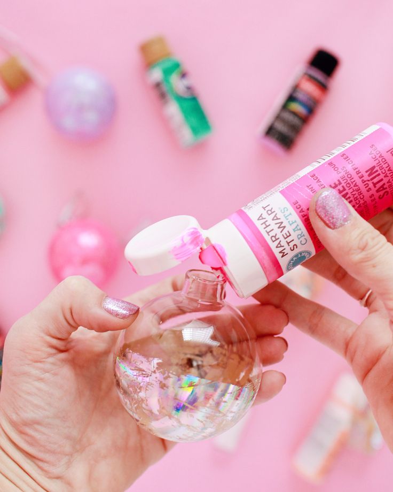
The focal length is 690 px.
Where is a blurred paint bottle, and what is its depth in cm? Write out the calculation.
Pixel: (338, 430)
Edge pixels: (305, 478), (363, 393)
Apparent size = √((363 - 305)² + (478 - 393)²) = 103 px
Physical size ≈ 10.1 cm
Distance from the camera = focal length × physical size / apparent size = 690 × 10.1 / 103 = 67.7 cm
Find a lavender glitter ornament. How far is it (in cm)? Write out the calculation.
Pixel: (80, 103)
Edge pixels: (64, 71), (97, 136)
Apparent size = √((97 - 64)² + (136 - 71)²) = 73 px
Physical size ≈ 6.8 cm
Distance from the camera = focal length × physical size / apparent size = 690 × 6.8 / 73 = 64.3 cm
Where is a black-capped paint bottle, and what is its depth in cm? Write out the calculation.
Pixel: (299, 102)
Edge pixels: (269, 146), (331, 53)
Apparent size = √((331 - 269)² + (146 - 53)²) = 112 px
Physical size ≈ 10.5 cm
Distance from the camera = focal length × physical size / apparent size = 690 × 10.5 / 112 = 64.7 cm
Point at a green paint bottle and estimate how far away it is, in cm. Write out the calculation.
Pixel: (175, 93)
Edge pixels: (150, 39), (198, 141)
Apparent size = √((198 - 150)² + (141 - 39)²) = 113 px
Physical size ≈ 10.5 cm
Distance from the camera = focal length × physical size / apparent size = 690 × 10.5 / 113 = 64.1 cm
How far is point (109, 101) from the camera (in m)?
0.650
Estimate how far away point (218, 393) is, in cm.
47.1
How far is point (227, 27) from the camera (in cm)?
66.3
